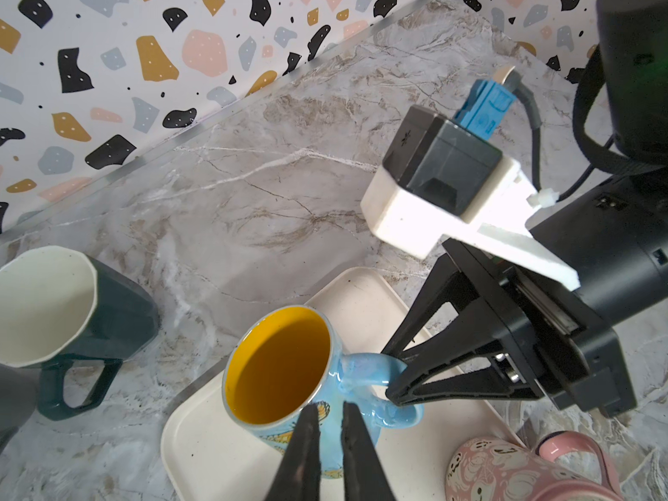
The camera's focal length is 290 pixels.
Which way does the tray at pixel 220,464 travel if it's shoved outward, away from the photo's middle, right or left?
left
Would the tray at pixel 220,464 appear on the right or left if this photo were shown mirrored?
right
